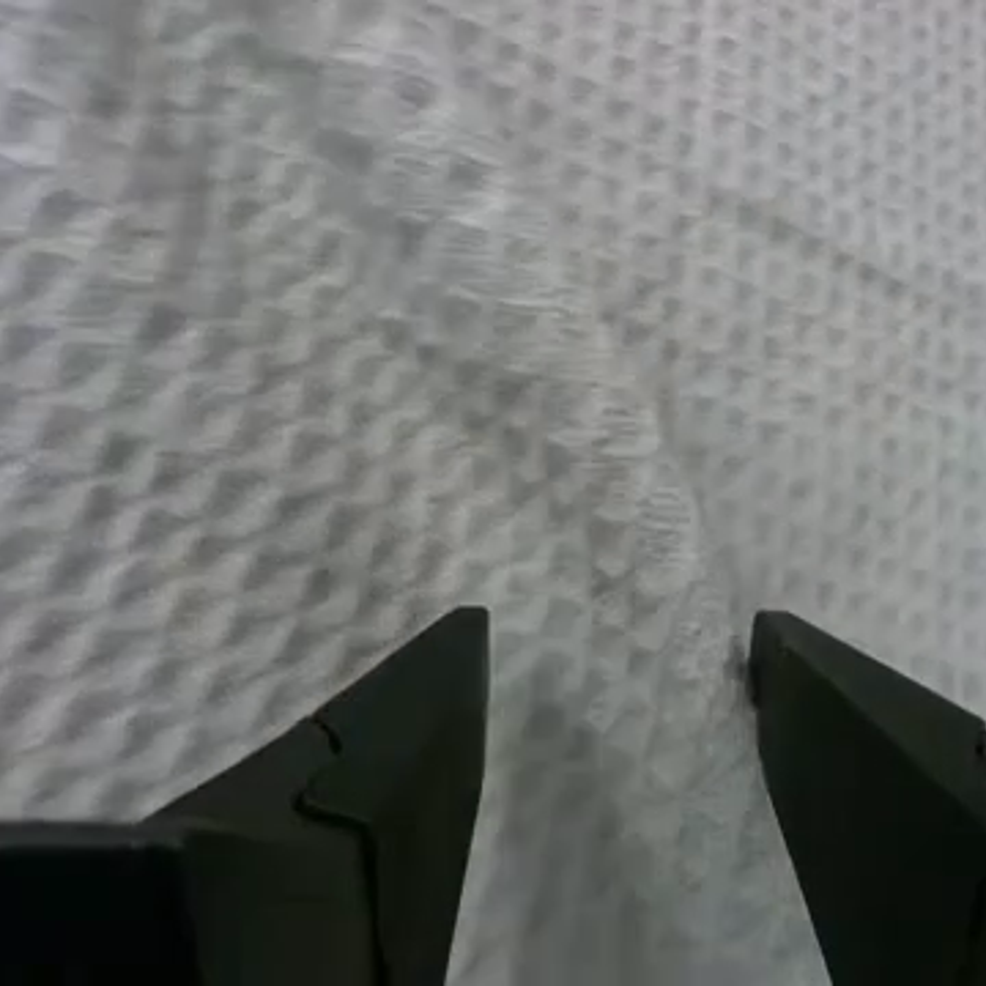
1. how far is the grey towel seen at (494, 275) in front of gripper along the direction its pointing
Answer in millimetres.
About 31 mm along the axis.
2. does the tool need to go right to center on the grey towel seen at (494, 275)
No.
